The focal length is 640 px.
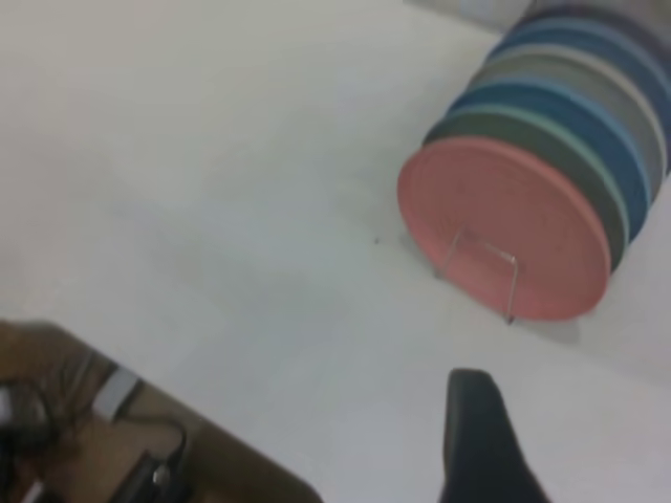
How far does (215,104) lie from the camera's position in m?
0.778

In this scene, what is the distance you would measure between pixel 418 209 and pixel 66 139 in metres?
0.442

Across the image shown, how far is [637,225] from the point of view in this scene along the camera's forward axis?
518 millimetres

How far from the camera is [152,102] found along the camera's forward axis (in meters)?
0.787

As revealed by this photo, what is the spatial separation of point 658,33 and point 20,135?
2.276 feet

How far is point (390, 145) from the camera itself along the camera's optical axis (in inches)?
28.66

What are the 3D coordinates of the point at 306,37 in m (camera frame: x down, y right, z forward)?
(-0.281, -0.030, 0.818)

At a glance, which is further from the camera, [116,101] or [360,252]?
[116,101]

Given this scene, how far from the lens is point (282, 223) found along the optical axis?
2.263 feet

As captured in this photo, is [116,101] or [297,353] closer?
[297,353]

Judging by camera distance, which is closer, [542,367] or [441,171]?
[441,171]

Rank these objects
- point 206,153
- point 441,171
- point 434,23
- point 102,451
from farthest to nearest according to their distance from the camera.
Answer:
point 102,451, point 434,23, point 206,153, point 441,171

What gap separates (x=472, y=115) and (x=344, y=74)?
30.9 cm

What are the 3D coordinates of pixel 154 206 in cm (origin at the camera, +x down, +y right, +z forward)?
(-5.6, -19.6, 71.4)

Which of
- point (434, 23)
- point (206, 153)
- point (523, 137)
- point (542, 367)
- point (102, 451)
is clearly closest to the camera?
point (523, 137)

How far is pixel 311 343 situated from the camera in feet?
2.041

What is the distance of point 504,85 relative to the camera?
0.516 meters

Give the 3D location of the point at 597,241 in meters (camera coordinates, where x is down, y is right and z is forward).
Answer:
(-0.011, 0.199, 0.478)

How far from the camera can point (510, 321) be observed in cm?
61.7

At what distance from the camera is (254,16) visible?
2.767ft

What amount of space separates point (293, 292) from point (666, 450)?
364mm

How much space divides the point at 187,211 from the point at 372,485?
35.1 cm

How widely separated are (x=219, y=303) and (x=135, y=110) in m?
0.290
